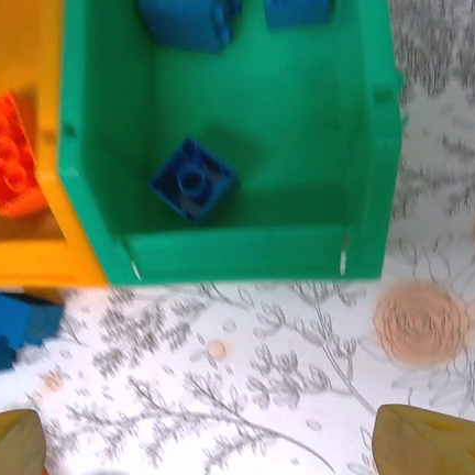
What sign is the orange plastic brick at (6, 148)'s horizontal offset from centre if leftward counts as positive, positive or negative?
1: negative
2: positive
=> 2: positive
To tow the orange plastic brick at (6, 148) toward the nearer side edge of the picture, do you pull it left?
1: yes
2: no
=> 1: yes
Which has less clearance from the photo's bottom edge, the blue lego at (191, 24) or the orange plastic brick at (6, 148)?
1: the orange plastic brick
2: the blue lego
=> 1: the orange plastic brick
